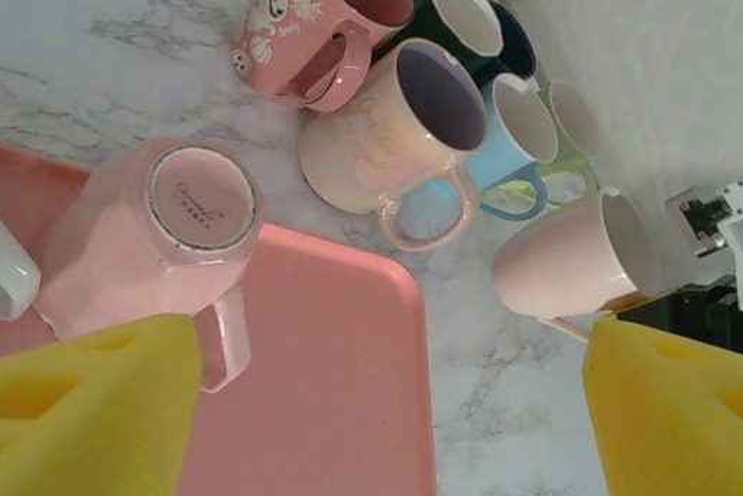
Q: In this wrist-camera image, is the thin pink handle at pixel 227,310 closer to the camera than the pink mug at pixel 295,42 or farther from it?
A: closer
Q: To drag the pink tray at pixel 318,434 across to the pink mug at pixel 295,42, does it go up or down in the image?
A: up
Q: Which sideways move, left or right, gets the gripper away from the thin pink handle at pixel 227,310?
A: right
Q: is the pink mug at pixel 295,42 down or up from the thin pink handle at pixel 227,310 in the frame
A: up
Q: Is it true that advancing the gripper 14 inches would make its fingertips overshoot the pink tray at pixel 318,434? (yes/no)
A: yes
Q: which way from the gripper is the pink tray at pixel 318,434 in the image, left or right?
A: left
